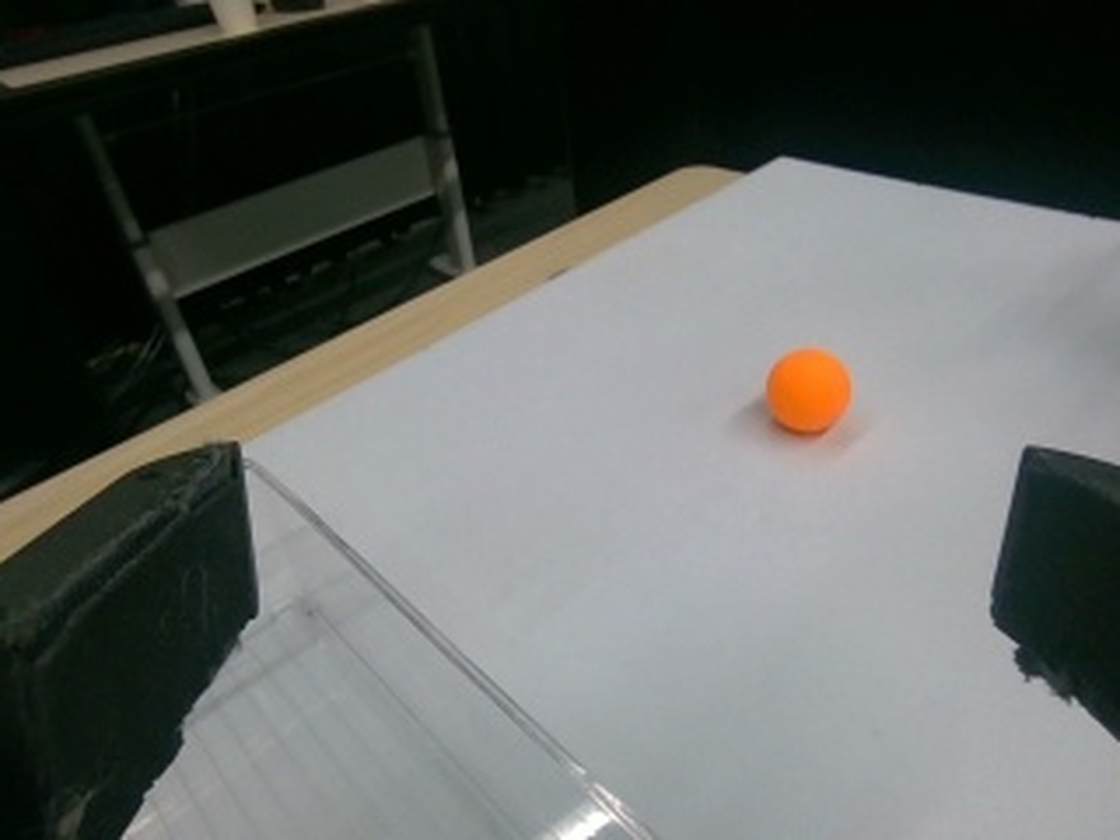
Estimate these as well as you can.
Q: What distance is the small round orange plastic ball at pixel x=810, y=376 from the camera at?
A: ~36.3 centimetres
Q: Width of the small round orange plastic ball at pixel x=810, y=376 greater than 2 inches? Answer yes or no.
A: no
